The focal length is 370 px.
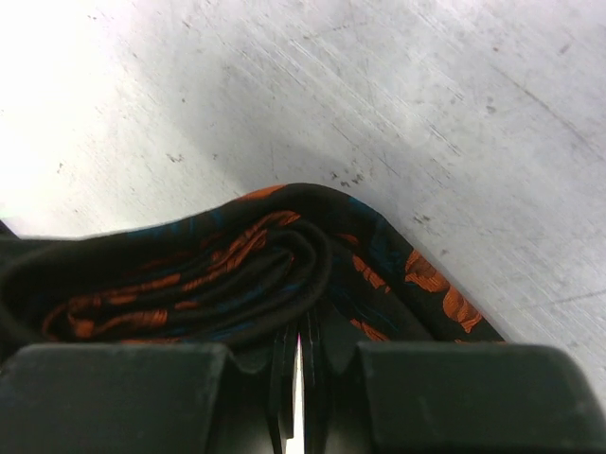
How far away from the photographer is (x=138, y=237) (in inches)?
3.36

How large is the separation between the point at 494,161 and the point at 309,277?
0.062 metres

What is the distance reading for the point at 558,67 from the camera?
0.257 ft

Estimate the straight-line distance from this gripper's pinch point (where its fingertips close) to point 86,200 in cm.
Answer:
14.3

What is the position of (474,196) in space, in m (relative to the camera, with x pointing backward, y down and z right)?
(-0.101, -0.008, 0.047)

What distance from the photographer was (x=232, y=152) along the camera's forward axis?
5.46 inches

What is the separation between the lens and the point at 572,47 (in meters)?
0.076

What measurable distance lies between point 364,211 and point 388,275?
23 mm

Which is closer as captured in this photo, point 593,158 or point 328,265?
point 593,158

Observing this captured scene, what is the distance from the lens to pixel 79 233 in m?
0.244

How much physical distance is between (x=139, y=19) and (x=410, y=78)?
0.099 m

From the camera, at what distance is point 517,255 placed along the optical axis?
10.2 cm

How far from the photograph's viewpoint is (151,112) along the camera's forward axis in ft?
0.496

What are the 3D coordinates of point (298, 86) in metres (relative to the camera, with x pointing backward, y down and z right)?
(-0.112, -0.042, -0.001)

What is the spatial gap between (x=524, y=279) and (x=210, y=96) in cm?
11.6

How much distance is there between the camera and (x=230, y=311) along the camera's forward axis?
10.6cm

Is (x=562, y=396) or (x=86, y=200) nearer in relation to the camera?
(x=562, y=396)

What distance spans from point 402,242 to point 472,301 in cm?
2.9

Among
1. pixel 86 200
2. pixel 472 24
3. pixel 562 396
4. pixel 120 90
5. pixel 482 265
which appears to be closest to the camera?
pixel 562 396

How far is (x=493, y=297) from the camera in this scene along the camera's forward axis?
0.112 m

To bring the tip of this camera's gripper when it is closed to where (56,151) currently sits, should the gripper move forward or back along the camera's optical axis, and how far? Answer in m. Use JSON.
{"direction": "forward", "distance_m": 0.058}

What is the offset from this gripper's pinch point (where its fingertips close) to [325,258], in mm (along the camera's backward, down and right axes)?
(29, -8, 11)

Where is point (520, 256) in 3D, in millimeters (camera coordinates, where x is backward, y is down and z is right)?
(-102, 9, 60)

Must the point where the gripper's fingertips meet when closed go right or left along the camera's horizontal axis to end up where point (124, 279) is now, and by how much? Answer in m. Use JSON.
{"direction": "left", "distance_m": 0.040}

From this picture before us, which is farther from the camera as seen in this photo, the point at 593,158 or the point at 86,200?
the point at 86,200

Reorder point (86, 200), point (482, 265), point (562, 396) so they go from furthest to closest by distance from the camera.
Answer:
point (86, 200), point (482, 265), point (562, 396)

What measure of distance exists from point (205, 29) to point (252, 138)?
37mm
